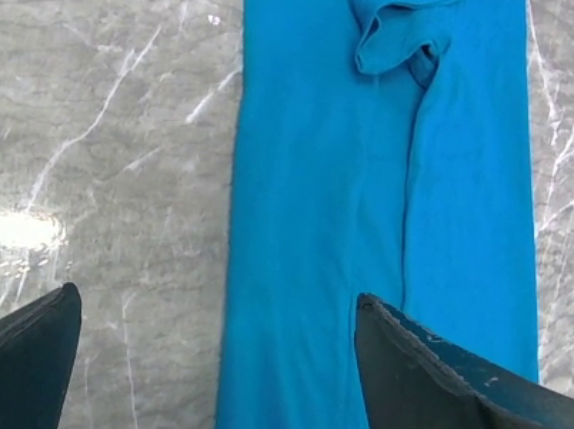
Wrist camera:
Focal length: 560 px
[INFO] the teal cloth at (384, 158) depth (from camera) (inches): 14.2
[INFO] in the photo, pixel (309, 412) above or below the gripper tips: below
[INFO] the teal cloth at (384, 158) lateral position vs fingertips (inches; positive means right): +3.9
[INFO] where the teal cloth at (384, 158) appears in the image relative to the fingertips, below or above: above
